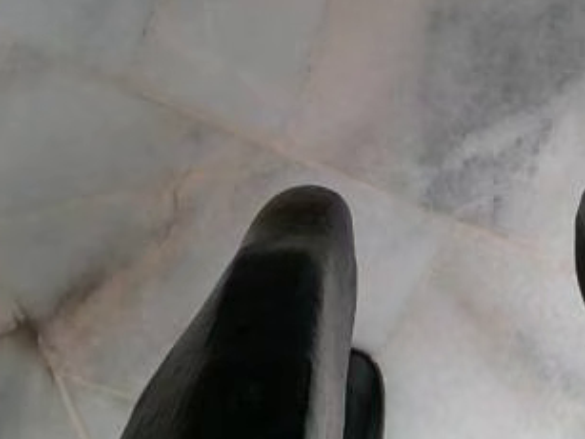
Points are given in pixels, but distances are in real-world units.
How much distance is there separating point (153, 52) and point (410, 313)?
0.32m

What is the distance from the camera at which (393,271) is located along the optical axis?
66.8 cm

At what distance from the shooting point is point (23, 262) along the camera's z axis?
690mm

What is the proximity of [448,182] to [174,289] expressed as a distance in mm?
253

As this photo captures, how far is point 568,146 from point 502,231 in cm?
9.8

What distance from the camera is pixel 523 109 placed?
2.185 feet

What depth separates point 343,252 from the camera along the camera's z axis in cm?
8.9

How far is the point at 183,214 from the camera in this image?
684 millimetres

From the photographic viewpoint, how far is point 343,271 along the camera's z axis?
0.09m

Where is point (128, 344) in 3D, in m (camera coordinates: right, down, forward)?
(-0.135, 0.104, 0.679)

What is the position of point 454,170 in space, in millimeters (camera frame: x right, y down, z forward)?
(143, -42, 668)

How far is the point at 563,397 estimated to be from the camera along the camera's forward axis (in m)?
0.65

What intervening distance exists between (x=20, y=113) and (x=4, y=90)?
25mm

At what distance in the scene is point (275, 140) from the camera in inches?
26.83

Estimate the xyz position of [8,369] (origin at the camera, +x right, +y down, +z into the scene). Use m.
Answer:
(-0.233, 0.123, 0.685)

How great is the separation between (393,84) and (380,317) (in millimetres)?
204

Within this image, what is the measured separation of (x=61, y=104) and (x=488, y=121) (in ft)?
1.23

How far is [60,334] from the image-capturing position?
0.68 m
